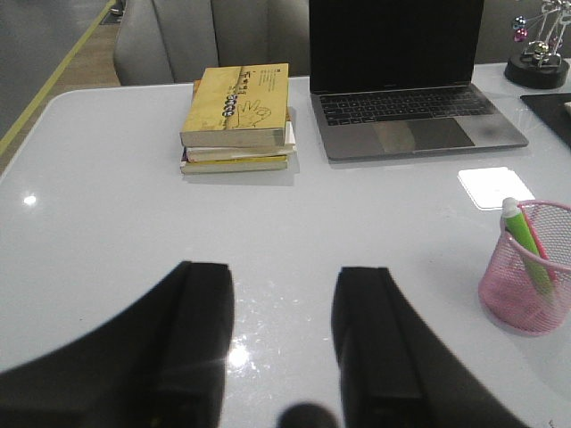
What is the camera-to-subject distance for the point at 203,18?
1.05 m

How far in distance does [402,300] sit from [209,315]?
0.140 ft

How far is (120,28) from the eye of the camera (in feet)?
3.19

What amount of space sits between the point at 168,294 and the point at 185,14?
105.2 centimetres

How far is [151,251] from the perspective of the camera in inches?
20.28

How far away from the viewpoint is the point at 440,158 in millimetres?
645

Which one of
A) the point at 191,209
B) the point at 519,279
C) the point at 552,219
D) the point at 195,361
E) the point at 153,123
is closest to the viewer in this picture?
the point at 195,361

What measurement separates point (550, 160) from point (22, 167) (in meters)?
0.77

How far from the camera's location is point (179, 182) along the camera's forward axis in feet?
2.02

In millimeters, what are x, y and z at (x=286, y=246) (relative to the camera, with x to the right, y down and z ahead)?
(1, 62, 515)

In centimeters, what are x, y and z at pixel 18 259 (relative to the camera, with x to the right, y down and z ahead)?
(-31.0, 7.5, 51.1)

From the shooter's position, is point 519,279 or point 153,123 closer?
point 519,279

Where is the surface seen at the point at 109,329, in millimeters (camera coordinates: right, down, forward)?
(-33, 26, 83)

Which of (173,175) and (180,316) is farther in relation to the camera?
(173,175)

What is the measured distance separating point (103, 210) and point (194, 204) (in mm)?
117

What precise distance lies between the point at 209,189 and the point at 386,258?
10.11 inches

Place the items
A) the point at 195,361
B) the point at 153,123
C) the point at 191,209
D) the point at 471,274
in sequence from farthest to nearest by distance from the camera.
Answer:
the point at 153,123, the point at 191,209, the point at 471,274, the point at 195,361

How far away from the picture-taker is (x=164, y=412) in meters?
0.07

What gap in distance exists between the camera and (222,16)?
1.06 metres

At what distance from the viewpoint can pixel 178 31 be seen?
3.413 ft

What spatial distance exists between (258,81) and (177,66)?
0.45 m

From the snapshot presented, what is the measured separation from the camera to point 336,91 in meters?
0.79

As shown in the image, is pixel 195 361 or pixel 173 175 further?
pixel 173 175
